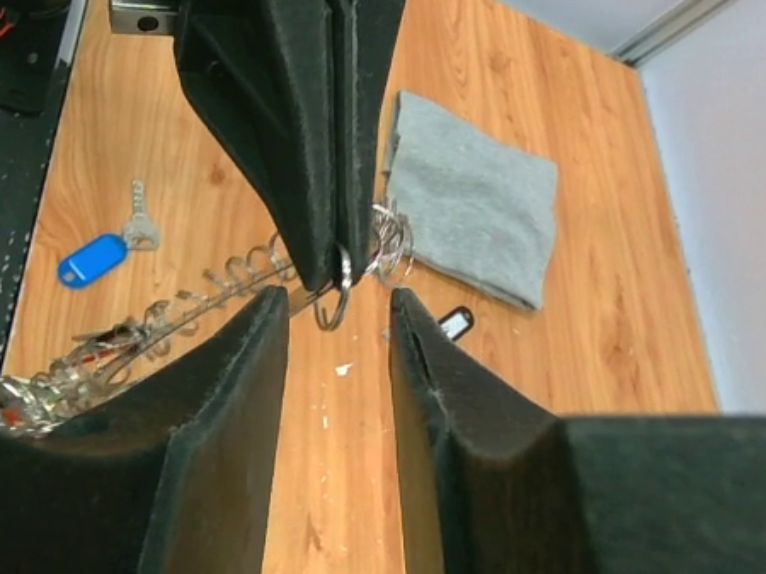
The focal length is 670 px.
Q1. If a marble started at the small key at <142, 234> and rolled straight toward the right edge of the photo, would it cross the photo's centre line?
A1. Yes

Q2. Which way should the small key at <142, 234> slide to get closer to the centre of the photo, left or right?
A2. Right

